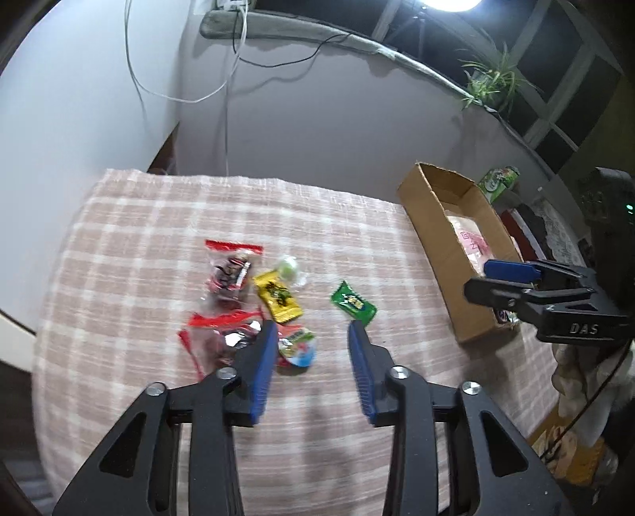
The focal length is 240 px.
Which is closest to the camera between the yellow packet located at (277, 296) and the green carton located at (497, 183)?
The yellow packet
Need depth of the green packet located at (353, 304) from the camera. Roughly is fine.
229 mm
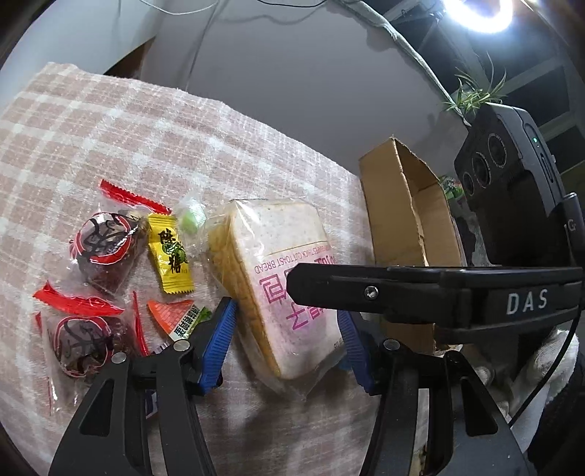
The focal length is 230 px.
Which is closest to the camera between the spot at pixel (331, 387) and the yellow candy located at (169, 253)?
The yellow candy located at (169, 253)
Need depth of the open cardboard box located at (402, 212) from the camera. Roughly is fine.
209 mm
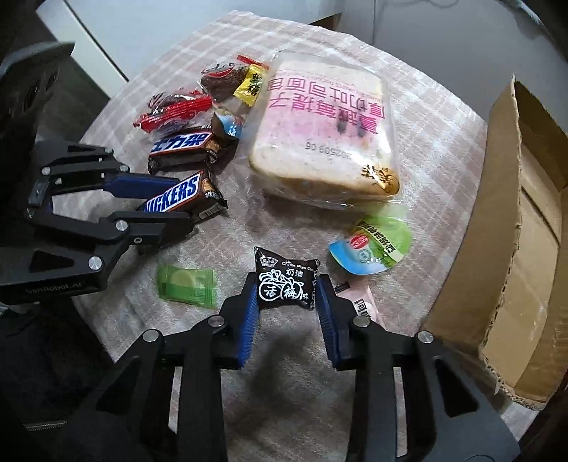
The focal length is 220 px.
Need depth of the pink packet located at (362, 300) from the camera. Roughly is fine.
118 mm
